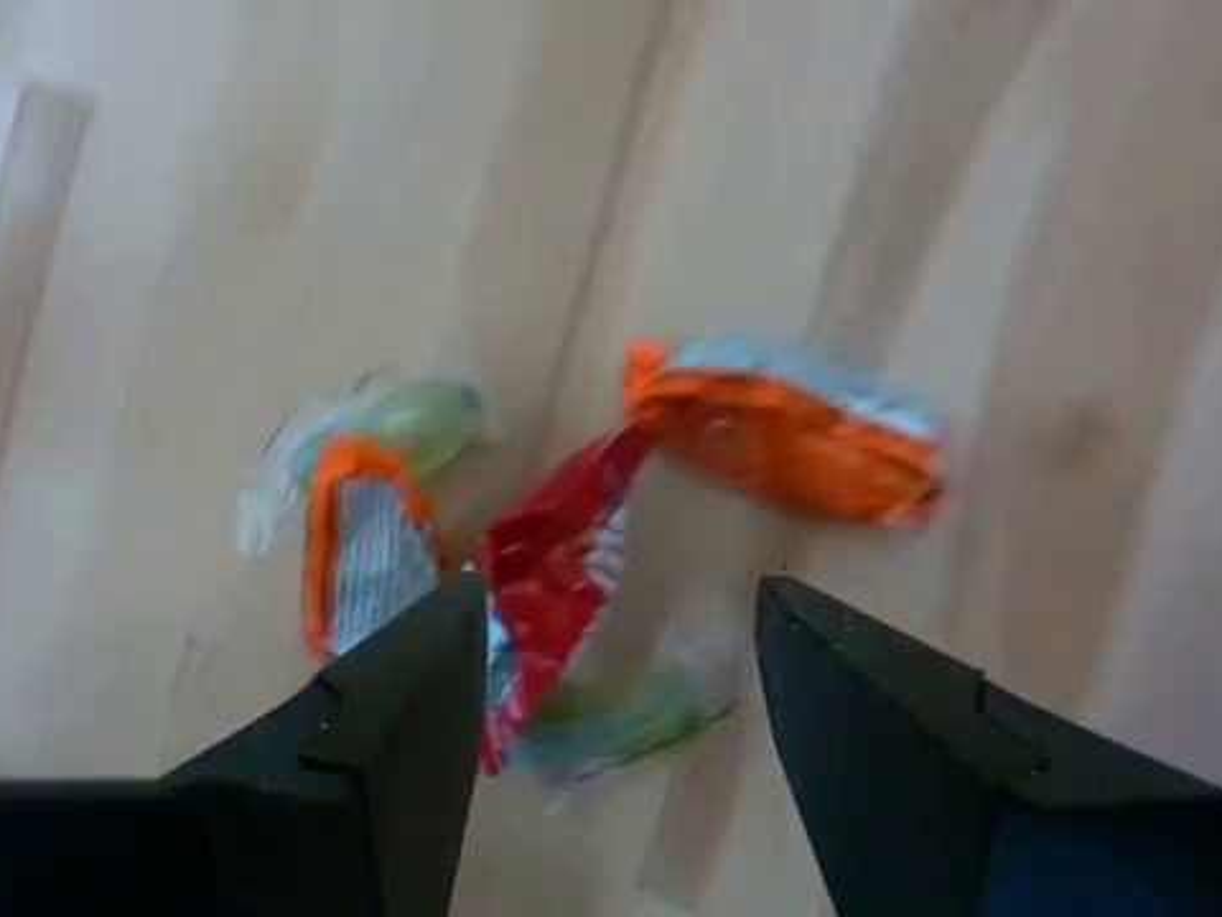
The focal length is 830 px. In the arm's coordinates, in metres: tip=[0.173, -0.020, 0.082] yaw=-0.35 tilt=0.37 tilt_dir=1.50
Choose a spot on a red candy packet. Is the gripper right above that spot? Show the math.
Red candy packet: at (551, 548)
Where the gripper would land: (633, 547)
Error right in the image ≈ -0.016 m
Error up in the image ≈ 0.003 m
Image right, in the arm's axes = (cos(yaw), sin(yaw)) = (cos(-0.35), sin(-0.35)) = (0.939, -0.343)
Image up, in the arm's axes = (-sin(yaw), cos(yaw)) = (0.343, 0.939)
Move = error right × image right + error up × image up = -0.016 × (0.939, -0.343) + 0.003 × (0.343, 0.939) = (-0.014, 0.008) m
New position = tip + move = (0.173, -0.020) + (-0.014, 0.008) = (0.159, -0.012) m
Length of the move = √((-0.014)² + 0.008²) = 0.016 m
Lined up (within 0.02 m)? 0.016 < 0.02, so yes
